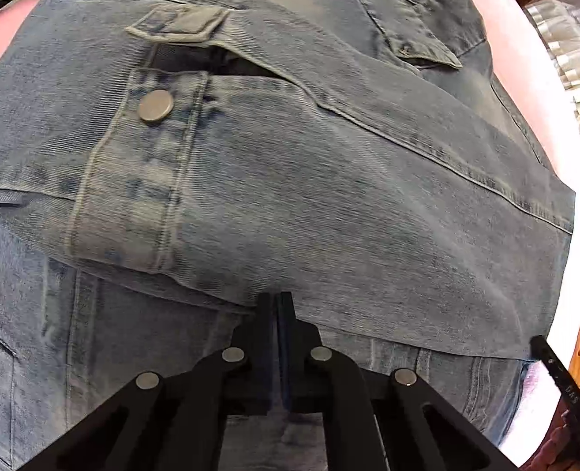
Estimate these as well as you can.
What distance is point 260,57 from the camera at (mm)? 99
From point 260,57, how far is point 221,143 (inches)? 1.7
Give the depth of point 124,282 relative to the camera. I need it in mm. 91
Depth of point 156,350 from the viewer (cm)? 9.3
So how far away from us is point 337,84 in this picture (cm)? 11.3
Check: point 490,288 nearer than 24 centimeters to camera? Yes.
